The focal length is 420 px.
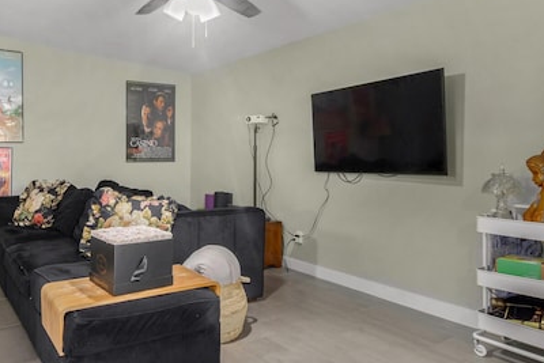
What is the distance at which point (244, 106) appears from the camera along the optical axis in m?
5.04

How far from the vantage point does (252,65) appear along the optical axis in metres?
4.89

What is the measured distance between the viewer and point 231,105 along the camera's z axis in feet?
17.2

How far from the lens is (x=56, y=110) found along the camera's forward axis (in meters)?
4.82

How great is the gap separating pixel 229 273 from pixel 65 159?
10.7 feet

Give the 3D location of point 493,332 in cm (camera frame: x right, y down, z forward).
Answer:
(128, 89, 274)

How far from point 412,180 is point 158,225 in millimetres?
2006

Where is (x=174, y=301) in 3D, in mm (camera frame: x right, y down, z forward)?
(-491, 595, 2075)

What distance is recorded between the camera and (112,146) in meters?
5.29

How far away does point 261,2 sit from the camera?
3.42 meters

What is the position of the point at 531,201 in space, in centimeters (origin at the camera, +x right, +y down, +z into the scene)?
(163, 12, 295)

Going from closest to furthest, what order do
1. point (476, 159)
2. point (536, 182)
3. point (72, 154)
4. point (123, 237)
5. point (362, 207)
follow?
point (123, 237), point (536, 182), point (476, 159), point (362, 207), point (72, 154)

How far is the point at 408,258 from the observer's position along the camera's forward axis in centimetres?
354

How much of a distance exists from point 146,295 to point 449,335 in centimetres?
210

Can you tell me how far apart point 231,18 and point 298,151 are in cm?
147

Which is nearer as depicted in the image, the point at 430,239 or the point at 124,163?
the point at 430,239

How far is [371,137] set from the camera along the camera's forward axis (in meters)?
3.57

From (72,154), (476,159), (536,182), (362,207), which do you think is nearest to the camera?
(536,182)

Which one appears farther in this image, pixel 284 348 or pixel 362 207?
pixel 362 207

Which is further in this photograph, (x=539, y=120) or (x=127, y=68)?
(x=127, y=68)

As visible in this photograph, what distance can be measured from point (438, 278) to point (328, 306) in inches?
33.1

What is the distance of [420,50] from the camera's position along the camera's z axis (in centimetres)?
339

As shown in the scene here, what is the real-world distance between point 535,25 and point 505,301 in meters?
1.71
